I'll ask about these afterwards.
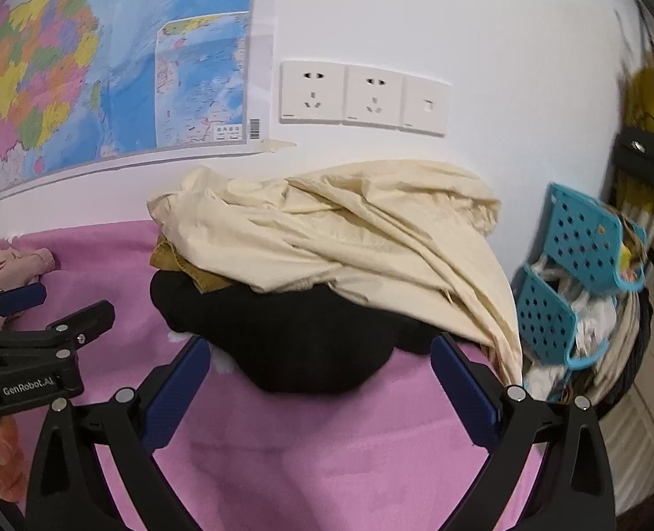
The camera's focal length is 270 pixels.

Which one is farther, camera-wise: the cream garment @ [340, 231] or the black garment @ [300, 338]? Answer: The cream garment.
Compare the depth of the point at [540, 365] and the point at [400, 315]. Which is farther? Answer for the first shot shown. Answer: The point at [540, 365].
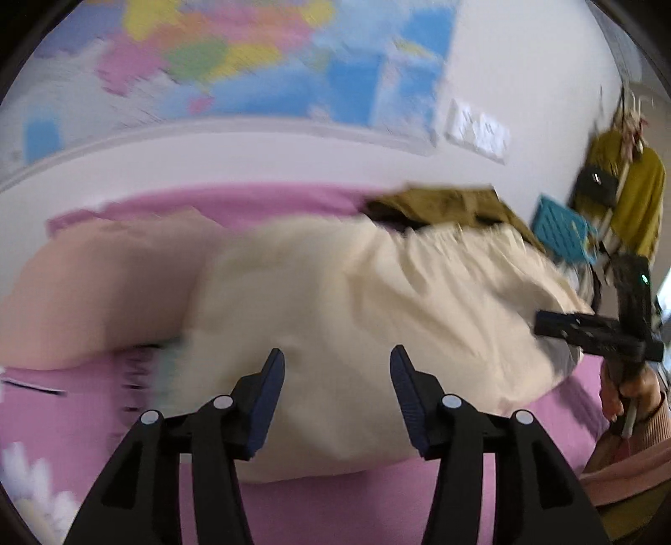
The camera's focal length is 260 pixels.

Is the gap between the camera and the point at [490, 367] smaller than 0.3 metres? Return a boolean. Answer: True
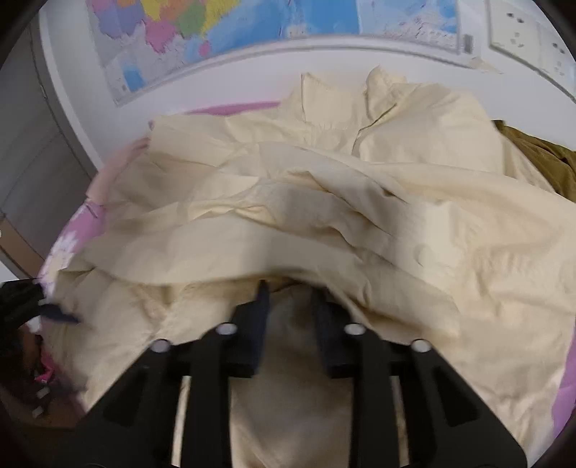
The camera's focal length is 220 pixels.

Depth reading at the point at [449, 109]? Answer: 0.135 metres.
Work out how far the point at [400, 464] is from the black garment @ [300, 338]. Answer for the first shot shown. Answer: 0.130 metres.
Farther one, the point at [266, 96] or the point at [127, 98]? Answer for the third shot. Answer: The point at [127, 98].
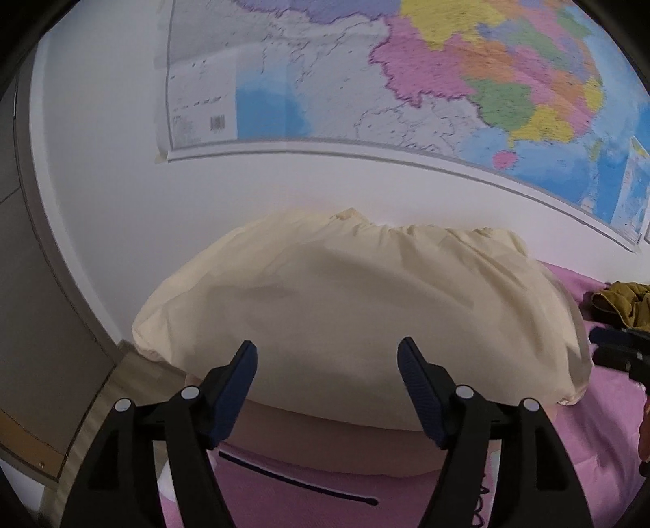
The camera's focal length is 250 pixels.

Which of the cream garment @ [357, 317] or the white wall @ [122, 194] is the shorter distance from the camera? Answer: The cream garment.
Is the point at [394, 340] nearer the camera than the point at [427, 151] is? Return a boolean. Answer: True
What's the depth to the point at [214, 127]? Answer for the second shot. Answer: 0.292 metres.
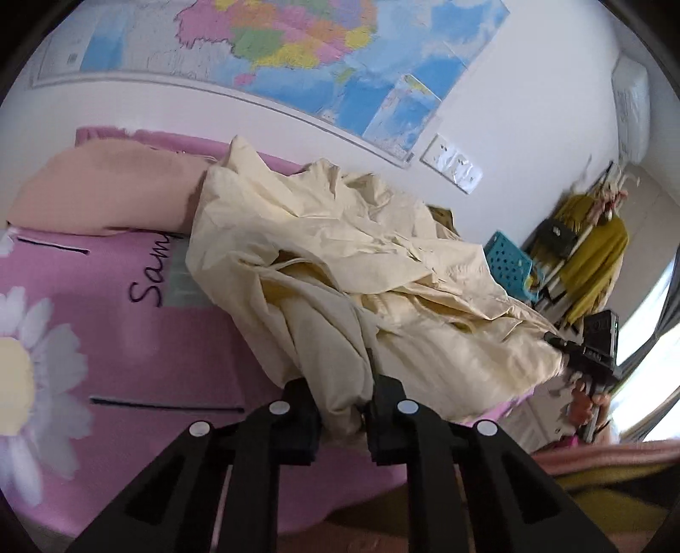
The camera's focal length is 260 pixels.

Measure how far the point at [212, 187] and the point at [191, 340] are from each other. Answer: 0.136 metres.
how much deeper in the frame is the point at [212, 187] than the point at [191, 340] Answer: 0.033 metres.
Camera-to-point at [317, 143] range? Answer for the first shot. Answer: 0.347 metres.
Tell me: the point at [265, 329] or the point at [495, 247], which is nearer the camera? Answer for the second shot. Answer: The point at [265, 329].
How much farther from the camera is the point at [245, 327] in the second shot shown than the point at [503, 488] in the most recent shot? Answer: 0.117 metres.
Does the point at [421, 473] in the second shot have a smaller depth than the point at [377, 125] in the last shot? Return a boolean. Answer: True
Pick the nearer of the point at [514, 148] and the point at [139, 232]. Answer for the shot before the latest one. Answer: The point at [514, 148].
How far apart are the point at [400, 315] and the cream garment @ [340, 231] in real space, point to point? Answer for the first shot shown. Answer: 0.103 metres.
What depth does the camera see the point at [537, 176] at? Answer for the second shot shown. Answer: 0.602 metres.
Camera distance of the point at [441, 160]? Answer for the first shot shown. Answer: 0.387 metres.
